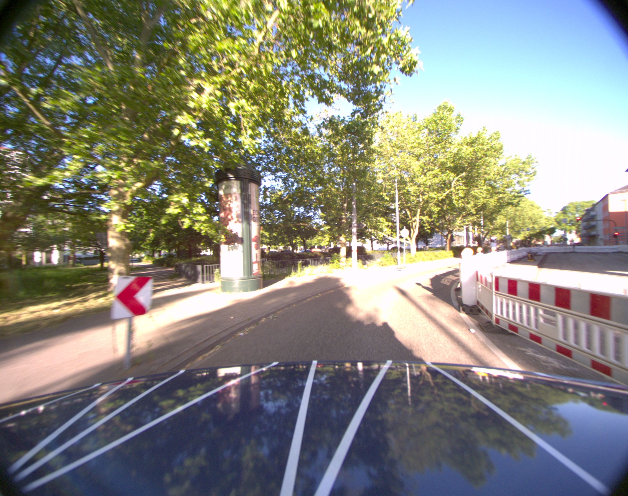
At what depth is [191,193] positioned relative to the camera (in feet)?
22.1

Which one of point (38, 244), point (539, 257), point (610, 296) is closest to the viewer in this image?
point (610, 296)

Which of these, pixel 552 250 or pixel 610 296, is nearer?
pixel 610 296

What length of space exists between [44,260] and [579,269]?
61846 millimetres

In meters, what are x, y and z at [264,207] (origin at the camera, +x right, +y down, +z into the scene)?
(-4.31, -3.60, 18.71)

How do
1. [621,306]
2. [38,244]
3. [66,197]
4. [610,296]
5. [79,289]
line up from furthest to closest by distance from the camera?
[38,244]
[66,197]
[79,289]
[610,296]
[621,306]

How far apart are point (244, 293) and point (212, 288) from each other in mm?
3041

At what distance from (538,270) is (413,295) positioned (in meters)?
13.9

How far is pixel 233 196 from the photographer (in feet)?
25.2

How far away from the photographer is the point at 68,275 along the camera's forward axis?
605 inches

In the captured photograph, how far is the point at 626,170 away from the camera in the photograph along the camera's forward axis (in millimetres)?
36740

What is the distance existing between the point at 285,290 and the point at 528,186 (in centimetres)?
3372

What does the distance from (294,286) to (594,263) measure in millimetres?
25681

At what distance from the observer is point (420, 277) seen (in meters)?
12.8

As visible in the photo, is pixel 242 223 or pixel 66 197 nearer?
pixel 242 223

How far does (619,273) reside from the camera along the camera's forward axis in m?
12.6

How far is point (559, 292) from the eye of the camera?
8.43 metres

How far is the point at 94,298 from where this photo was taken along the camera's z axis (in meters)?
7.39

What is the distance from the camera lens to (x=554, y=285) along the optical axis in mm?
9888

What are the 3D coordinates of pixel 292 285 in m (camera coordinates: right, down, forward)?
(-1.07, 1.58, 10.09)

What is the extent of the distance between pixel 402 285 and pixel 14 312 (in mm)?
13341

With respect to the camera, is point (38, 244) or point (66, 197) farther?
point (38, 244)

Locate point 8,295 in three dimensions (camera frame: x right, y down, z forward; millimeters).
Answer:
(-12230, 1789, 8801)
